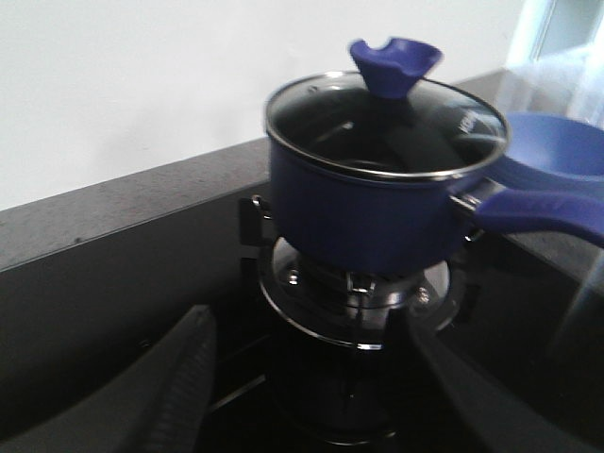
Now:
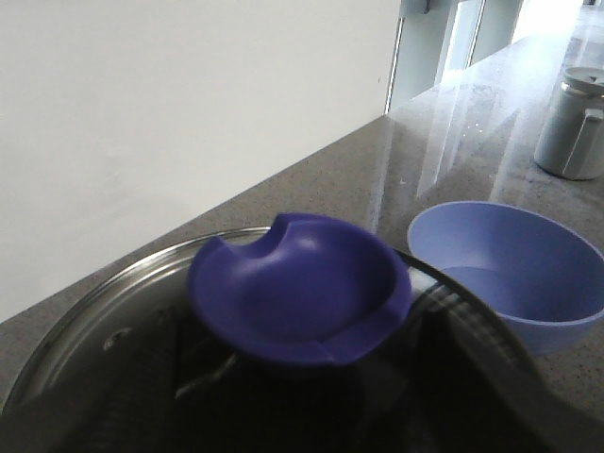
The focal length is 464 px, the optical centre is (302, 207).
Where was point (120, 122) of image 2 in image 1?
[296, 33]
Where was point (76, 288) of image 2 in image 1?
[255, 142]
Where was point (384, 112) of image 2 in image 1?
[503, 65]
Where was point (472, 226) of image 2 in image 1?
[542, 136]
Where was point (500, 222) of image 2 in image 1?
[567, 134]
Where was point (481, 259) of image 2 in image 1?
[547, 163]
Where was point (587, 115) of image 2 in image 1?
out of view
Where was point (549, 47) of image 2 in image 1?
out of view
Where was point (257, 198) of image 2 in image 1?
hidden
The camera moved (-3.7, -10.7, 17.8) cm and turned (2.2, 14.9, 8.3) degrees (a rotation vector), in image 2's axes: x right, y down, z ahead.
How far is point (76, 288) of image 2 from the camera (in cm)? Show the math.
Match in image 1: (255, 142)
Lens distortion: small
Without the rotation = (255, 142) rotated by (-2.2, -14.9, -8.3) degrees = (119, 173)
Disparity in y = 173 - 288 = -115 px
Pixels from centre = 173 - 207 = -34 px
Depth = (focal length × move down - pixels from centre × move ahead) / disparity = (464 × (-10.7) - (-34) × 17.8) / (-115) = (-4964.8 - (-605.2)) / (-115) = -4359.6 / (-115) = 37.9 cm
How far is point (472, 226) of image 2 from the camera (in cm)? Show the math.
Match in image 1: (542, 136)
Lens distortion: small
Without the rotation = (542, 136) rotated by (-2.2, -14.9, -8.3) degrees = (394, 137)
Disparity in y = 137 - 226 = -89 px
Pixels from centre = 137 - 207 = -70 px
Depth = (focal length × move down - pixels from centre × move ahead) / disparity = (464 × (-10.7) - (-70) × 17.8) / (-89) = (-4964.8 - (-1246)) / (-89) = -3718.8 / (-89) = 41.8 cm
